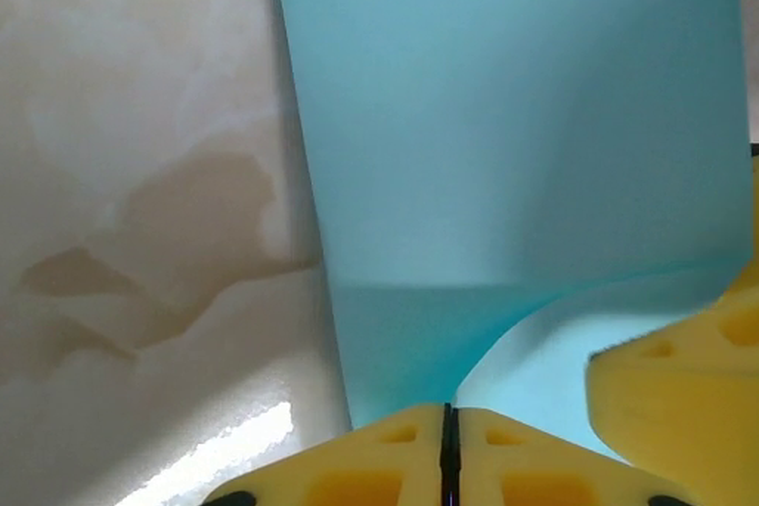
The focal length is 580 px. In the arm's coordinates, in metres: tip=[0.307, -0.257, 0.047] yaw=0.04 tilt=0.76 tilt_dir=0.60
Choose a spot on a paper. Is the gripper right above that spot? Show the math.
Paper: pixel (514, 34)
Where the gripper would land: (359, 384)
Gap right in the image: about 0.026 m
Gap up in the image: about 0.070 m
Image right, in the arm's axes = (cos(yaw), sin(yaw)) = (cos(0.04), sin(0.04)) = (0.999, 0.040)
Image up, in the arm's axes = (-sin(yaw), cos(yaw)) = (-0.040, 0.999)
Move = gap right * image right + gap up * image up = 0.026 * (0.999, 0.040) + 0.070 * (-0.040, 0.999) = (0.023, 0.071) m
New position = tip + move = (0.307, -0.257) + (0.023, 0.071) = (0.330, -0.186) m
Length of the move = sqrt(0.023^2 + 0.071^2) = 0.075 m
Lined up (within 0.02 m)? 0.075 >= 0.02, so no
